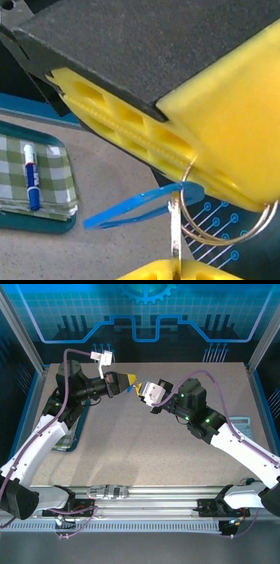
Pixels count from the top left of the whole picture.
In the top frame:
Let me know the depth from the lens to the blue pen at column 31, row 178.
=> 58.2 centimeters or so.
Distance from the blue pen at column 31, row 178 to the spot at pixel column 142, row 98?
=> About 54.5 centimeters apart.
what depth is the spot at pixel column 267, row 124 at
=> Somewhere near 7.4 centimeters.
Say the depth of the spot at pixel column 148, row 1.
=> Somewhere near 7.5 centimeters.
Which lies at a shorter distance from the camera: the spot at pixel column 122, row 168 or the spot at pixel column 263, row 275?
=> The spot at pixel column 263, row 275, I think.
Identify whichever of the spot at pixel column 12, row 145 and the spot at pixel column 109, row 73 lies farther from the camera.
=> The spot at pixel column 12, row 145 is farther.
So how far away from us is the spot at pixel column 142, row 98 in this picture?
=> About 6.9 centimeters from the camera.
